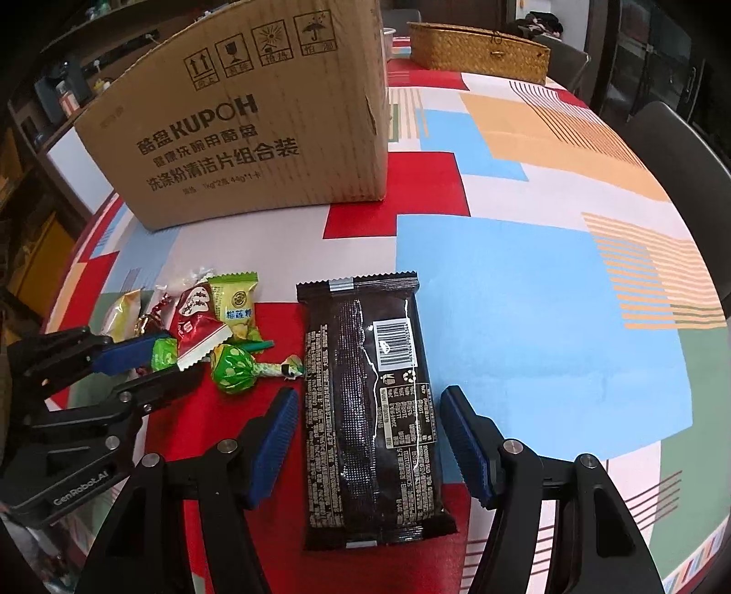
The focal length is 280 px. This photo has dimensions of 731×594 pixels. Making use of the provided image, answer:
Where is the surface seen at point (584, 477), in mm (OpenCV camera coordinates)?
(63, 48, 54)

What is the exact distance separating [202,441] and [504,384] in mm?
161

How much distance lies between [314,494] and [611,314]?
19.2 centimetres

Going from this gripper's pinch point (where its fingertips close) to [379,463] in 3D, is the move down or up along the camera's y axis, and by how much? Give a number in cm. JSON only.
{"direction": "down", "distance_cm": 2.0}

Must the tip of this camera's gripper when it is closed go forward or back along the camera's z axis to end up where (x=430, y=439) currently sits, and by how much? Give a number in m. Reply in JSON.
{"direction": "back", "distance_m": 0.027}

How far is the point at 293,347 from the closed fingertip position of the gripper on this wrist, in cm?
4.8

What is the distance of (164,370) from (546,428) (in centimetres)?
19.2

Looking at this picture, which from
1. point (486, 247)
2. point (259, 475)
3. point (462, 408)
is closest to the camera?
point (259, 475)

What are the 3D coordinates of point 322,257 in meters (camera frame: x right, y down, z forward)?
(-0.029, -0.035, 0.169)

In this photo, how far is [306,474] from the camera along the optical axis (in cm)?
9.8

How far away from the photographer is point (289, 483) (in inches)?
4.40

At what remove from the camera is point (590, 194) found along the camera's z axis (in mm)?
178

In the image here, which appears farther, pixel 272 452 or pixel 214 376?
pixel 214 376

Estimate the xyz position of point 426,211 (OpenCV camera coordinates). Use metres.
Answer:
(0.038, -0.069, 0.177)

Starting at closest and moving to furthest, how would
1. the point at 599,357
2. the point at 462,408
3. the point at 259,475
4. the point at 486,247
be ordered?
the point at 259,475
the point at 462,408
the point at 599,357
the point at 486,247

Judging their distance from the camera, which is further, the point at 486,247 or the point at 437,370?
the point at 486,247

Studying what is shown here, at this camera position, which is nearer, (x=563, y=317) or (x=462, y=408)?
(x=462, y=408)

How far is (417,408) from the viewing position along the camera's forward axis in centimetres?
10.8

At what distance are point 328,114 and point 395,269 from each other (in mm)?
96

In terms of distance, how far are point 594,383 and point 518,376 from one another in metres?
0.050

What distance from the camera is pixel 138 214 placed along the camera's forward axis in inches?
7.23

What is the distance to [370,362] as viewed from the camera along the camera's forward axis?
4.63 inches

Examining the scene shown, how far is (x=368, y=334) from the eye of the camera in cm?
12.4

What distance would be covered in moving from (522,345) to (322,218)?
14.8cm

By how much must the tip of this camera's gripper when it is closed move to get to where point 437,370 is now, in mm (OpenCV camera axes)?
(31, -10, 1)

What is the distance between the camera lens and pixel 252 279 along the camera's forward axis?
14.0 centimetres

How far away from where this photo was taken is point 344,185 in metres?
0.169
